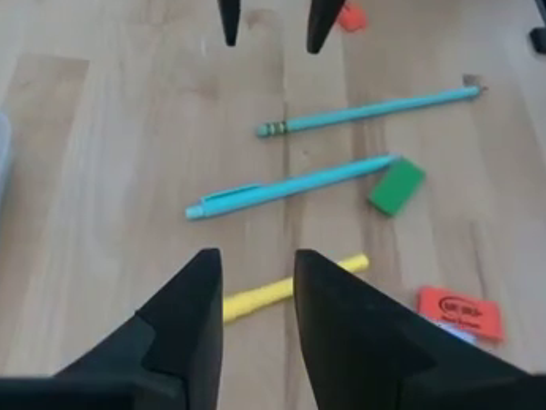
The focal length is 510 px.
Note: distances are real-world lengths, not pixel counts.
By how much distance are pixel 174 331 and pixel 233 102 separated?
298 mm

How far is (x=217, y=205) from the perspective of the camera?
1.003 feet

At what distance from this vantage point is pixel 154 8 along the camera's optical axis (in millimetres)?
385

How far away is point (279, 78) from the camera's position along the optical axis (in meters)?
0.37

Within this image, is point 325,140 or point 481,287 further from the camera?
point 325,140

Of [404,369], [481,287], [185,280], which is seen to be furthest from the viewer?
[481,287]

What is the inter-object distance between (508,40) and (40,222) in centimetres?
39.6

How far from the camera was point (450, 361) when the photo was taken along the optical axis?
0.06 meters

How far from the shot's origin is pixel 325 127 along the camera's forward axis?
0.36 m

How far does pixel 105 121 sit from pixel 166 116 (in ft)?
0.13

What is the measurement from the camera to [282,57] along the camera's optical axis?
0.38m

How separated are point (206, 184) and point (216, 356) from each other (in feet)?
0.77

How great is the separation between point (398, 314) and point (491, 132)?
1.133 feet

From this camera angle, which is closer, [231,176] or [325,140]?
[231,176]

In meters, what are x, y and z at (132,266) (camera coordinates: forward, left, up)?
(0.280, 0.078, -0.034)

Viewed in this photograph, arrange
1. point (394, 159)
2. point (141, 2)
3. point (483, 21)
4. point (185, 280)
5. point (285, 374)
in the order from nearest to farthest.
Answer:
point (185, 280)
point (285, 374)
point (394, 159)
point (141, 2)
point (483, 21)

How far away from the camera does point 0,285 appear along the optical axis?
258mm

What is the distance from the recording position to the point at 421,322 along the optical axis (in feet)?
0.25

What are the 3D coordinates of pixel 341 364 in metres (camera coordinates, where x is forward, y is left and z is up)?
(0.081, -0.010, -0.024)

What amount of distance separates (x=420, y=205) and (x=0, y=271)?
0.835ft

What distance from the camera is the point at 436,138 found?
0.37 m

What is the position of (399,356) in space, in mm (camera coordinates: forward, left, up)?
(66, -15, -19)

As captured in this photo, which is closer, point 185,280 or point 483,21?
point 185,280
